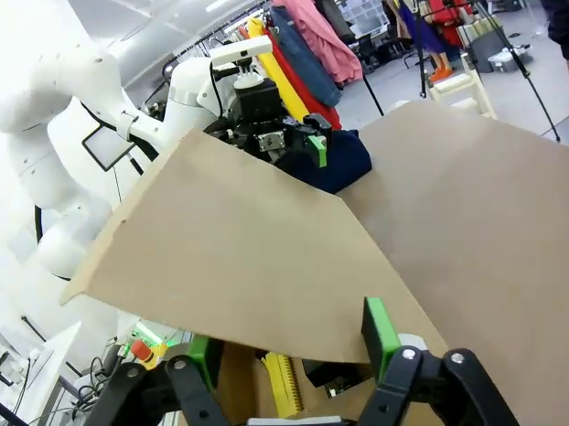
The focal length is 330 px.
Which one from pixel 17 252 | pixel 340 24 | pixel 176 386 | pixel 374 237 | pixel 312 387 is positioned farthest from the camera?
pixel 17 252

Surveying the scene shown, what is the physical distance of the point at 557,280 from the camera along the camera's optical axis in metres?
0.209

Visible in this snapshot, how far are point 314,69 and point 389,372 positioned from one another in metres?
1.746

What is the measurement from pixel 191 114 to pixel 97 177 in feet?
5.267

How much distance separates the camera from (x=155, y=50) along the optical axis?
15.613 ft

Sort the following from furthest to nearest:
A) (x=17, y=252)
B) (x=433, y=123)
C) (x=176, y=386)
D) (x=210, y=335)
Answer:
(x=17, y=252)
(x=433, y=123)
(x=210, y=335)
(x=176, y=386)

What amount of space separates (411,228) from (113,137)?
86.8cm

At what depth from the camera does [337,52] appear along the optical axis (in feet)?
5.530

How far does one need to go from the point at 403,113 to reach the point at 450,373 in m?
0.732

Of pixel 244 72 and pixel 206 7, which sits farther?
pixel 206 7

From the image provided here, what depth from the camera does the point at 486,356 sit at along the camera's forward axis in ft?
0.678

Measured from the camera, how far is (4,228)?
5.903 ft

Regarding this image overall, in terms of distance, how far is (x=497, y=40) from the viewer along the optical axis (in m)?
2.628

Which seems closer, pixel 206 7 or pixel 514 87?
pixel 514 87

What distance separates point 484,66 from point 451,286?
3.600 metres

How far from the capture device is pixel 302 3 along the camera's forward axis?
157.3 cm

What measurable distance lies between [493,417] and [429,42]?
4233 millimetres

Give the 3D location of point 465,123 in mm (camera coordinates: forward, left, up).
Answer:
(523, -326, 162)

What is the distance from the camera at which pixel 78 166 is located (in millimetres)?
1666

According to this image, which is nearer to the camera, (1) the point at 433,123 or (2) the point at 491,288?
(2) the point at 491,288

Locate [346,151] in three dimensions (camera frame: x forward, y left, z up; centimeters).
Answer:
(57.0, -10.8, 10.9)

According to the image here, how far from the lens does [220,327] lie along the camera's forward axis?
0.118m

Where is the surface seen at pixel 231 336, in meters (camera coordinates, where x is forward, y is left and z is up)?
(0.117, 0.020, -0.046)
